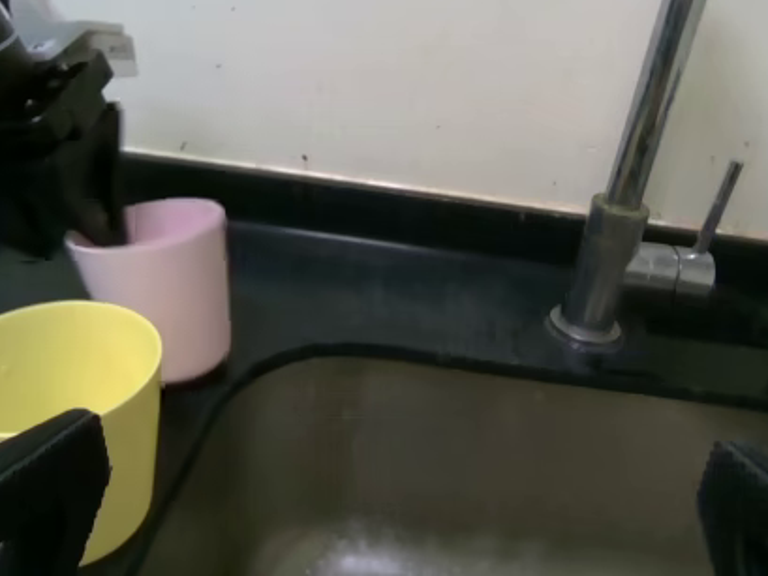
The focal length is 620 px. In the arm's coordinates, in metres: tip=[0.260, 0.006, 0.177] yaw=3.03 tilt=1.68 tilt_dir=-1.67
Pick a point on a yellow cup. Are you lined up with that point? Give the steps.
Yellow cup: at (57, 357)
Where the gripper would land if lowered vertically: below the picture
Gap right in the picture ≈ -0.138 m
Gap up in the picture ≈ 0.108 m
Picture right, in the arm's axes = (cos(yaw), sin(yaw)) = (cos(3.03), sin(3.03)) = (-0.994, 0.111)
Picture up, in the arm's axes = (-sin(yaw), cos(yaw)) = (-0.111, -0.994)
Move = gap right × picture right + gap up × picture up = -0.138 × (-0.994, 0.111) + 0.108 × (-0.111, -0.994) = (0.125, -0.123) m
Goal = tip + move = (0.260, 0.006) + (0.125, -0.123) = (0.385, -0.117) m
Distance to move = √(0.125² + (-0.123)²) = 0.175 m
Lined up (within 0.02 m)? 0.175 ≥ 0.02, so no
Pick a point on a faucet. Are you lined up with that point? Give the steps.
Faucet: at (620, 263)
Where the gripper would land if lowered vertically: below the picture
Gap right in the picture ≈ 0.111 m
Gap up in the picture ≈ 0.226 m
Picture right, in the arm's axes = (cos(yaw), sin(yaw)) = (cos(3.03), sin(3.03)) = (-0.994, 0.111)
Picture up, in the arm's axes = (-sin(yaw), cos(yaw)) = (-0.111, -0.994)
Move = gap right × picture right + gap up × picture up = 0.111 × (-0.994, 0.111) + 0.226 × (-0.111, -0.994) = (-0.135, -0.212) m
Goal = tip + move = (0.260, 0.006) + (-0.135, -0.212) = (0.125, -0.206) m
Distance to move = √((-0.135)² + (-0.212)²) = 0.251 m
Lined up (within 0.02 m)? 0.251 ≥ 0.02, so no
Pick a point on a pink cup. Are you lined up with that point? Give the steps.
Pink cup: at (156, 274)
Where the gripper would land if lowered vertically: below the picture
Gap right in the picture ≈ -0.111 m
Gap up in the picture ≈ 0.143 m
Picture right, in the arm's axes = (cos(yaw), sin(yaw)) = (cos(3.03), sin(3.03)) = (-0.994, 0.111)
Picture up, in the arm's axes = (-sin(yaw), cos(yaw)) = (-0.111, -0.994)
Move = gap right × picture right + gap up × picture up = -0.111 × (-0.994, 0.111) + 0.143 × (-0.111, -0.994) = (0.094, -0.154) m
Goal = tip + move = (0.260, 0.006) + (0.094, -0.154) = (0.354, -0.148) m
Distance to move = √(0.094² + (-0.154)²) = 0.180 m
Lined up (within 0.02 m)? 0.180 ≥ 0.02, so no
